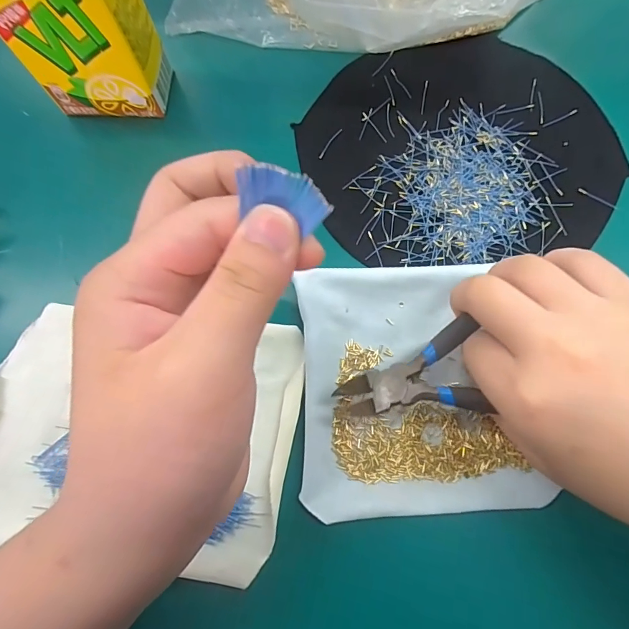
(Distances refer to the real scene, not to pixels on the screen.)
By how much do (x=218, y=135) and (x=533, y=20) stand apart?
0.961 feet

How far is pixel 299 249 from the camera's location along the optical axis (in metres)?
0.114

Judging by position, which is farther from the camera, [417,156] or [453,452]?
[417,156]

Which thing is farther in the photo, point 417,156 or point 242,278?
point 417,156

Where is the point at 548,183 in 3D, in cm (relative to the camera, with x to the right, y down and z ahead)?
(14.3, -8.0, 23.8)

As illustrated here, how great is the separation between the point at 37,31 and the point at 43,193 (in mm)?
296

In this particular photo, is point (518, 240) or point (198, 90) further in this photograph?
point (198, 90)

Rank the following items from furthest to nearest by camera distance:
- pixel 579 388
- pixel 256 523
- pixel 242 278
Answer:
pixel 256 523 → pixel 579 388 → pixel 242 278

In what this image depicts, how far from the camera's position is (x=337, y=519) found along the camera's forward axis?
0.196 m

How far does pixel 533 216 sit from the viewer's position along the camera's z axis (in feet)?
0.764

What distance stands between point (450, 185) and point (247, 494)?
0.202 m

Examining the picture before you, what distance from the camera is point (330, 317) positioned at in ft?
0.717

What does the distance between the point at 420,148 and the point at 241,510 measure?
0.225 m

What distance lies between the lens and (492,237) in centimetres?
23.0

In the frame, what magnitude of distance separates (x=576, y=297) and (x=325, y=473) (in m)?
0.136

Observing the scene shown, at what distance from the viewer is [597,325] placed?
5.75 inches

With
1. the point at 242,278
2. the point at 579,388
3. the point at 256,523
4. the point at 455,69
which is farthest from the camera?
the point at 455,69

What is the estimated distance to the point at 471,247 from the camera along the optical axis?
0.752 ft

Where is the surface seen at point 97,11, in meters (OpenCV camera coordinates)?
(-0.104, -0.146, 0.191)

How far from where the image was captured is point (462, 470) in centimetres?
20.2

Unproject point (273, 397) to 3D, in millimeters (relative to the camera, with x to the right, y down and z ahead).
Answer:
(-20, 41, 212)

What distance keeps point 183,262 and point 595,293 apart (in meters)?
0.152

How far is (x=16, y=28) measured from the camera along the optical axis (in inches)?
8.02
